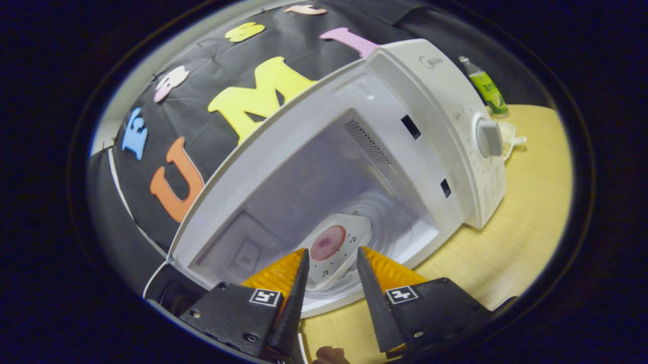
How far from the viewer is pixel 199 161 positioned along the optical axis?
0.45 meters

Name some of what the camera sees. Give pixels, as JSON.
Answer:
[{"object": "food", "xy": [328, 242]}, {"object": "white squarish plate", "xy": [354, 232]}]

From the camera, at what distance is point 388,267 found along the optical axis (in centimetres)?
9.9

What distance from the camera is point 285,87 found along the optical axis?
0.44 m

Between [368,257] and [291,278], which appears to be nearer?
[291,278]

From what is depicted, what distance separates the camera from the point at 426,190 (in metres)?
0.15

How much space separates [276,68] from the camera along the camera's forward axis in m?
0.42

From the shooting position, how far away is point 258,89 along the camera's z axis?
0.43 metres

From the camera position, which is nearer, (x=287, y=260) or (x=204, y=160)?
(x=287, y=260)

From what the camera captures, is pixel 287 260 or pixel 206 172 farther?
pixel 206 172

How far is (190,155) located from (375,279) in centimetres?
67.4

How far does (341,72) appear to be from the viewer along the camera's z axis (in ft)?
0.36

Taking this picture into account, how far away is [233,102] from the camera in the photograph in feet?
1.42

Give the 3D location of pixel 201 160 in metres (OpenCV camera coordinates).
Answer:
(-0.444, -0.103, 0.452)

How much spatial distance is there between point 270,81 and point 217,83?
0.22 meters

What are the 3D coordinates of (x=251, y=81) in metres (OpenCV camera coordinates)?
(-0.263, -0.427, 0.420)

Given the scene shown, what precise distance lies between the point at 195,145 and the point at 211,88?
26.4 centimetres

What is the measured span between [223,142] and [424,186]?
57.2 cm
